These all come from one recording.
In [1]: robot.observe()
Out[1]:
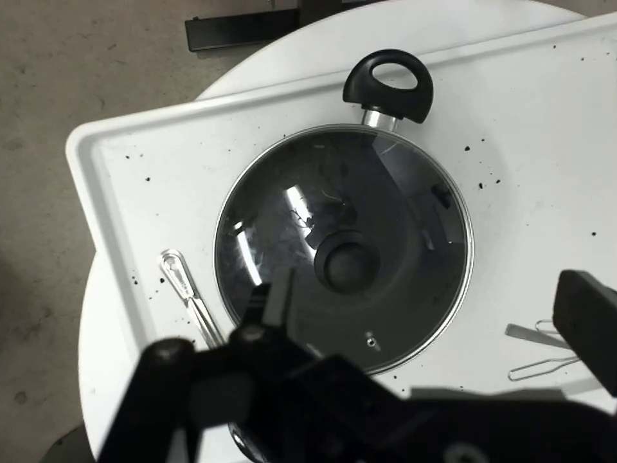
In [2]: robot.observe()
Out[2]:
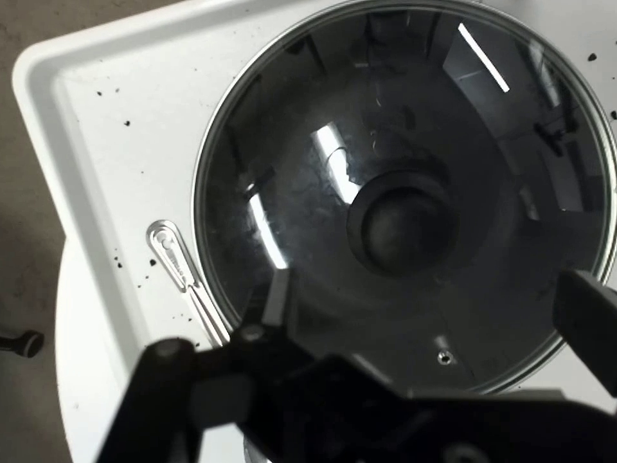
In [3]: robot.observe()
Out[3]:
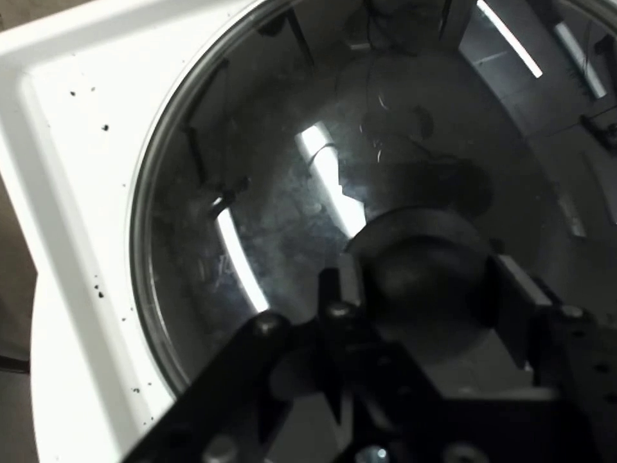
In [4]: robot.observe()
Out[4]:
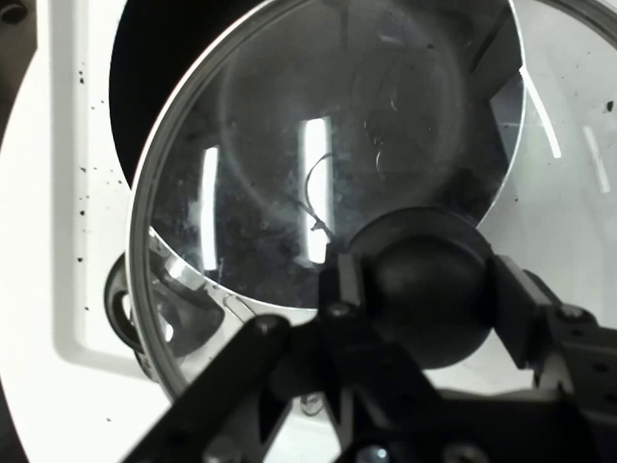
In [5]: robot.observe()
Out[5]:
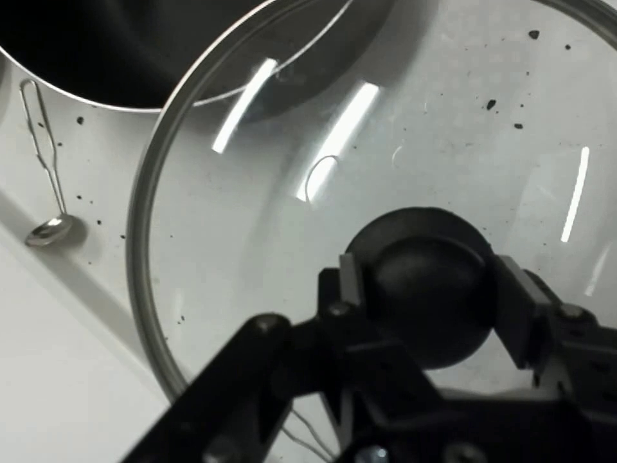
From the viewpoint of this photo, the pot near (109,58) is 13.0 inches away.
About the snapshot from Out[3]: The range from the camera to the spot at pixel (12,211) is 51.0 inches.
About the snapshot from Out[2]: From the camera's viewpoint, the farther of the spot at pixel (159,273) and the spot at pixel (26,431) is the spot at pixel (26,431).
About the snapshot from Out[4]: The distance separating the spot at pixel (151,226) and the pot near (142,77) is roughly 4.7 inches.
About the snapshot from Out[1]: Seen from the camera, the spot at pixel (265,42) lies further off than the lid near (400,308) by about 30.3 inches.
